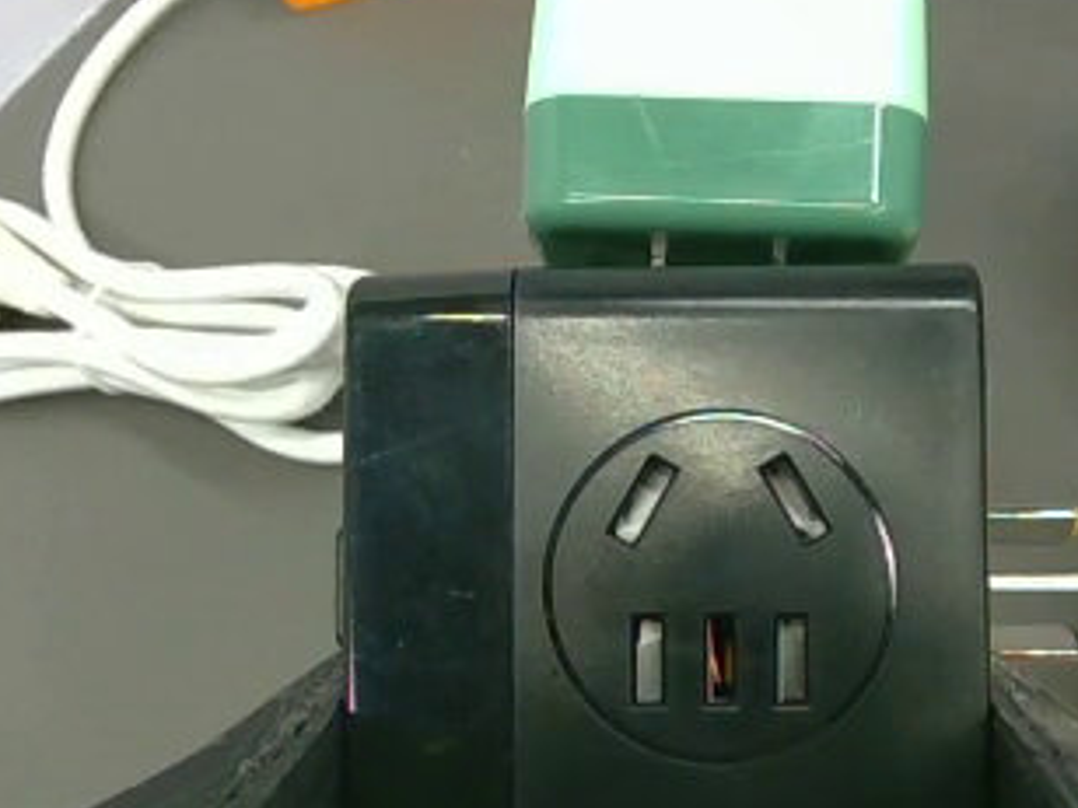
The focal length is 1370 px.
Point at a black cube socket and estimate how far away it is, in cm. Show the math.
Location: (666, 620)
Edge pixels: (340, 590), (984, 584)
Span in pixels = sqrt((984 - 340)**2 + (590 - 584)**2) = 644 px
Actual span ~ 5.7 cm
Distance = focal length * actual span / span in pixels = 1370 * 5.7 / 644 = 12.1 cm
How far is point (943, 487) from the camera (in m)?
0.12
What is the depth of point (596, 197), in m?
0.13
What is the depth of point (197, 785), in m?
0.10
